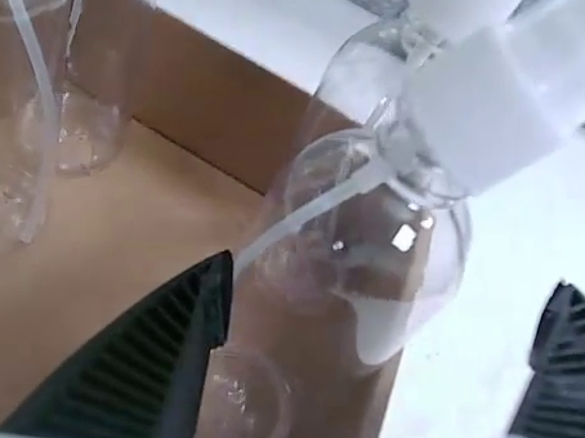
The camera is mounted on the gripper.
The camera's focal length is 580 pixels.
Input: In three-dimensional space, how far apart are the spot at pixel (108, 142) and the spot at pixel (4, 347)? Measure in cm.
Output: around 8.8 centimeters
Input: In three-dimensional space, how far apart are the spot at pixel (481, 340) and the spot at pixel (483, 271)? Measure in cm.
Output: around 4.1 centimeters
Input: In three-dimensional space, how far apart are the spot at pixel (5, 241) and the spot at pixel (521, 199)? Measure in cm.
Output: around 26.2 centimeters
Input: What's the depth to the spot at pixel (536, 240)? Measure in cm.
Output: around 31.0 centimeters
Input: Is the spot at pixel (108, 142) nearer the camera than the spot at pixel (483, 271), or is it the reverse?
Output: the spot at pixel (108, 142)
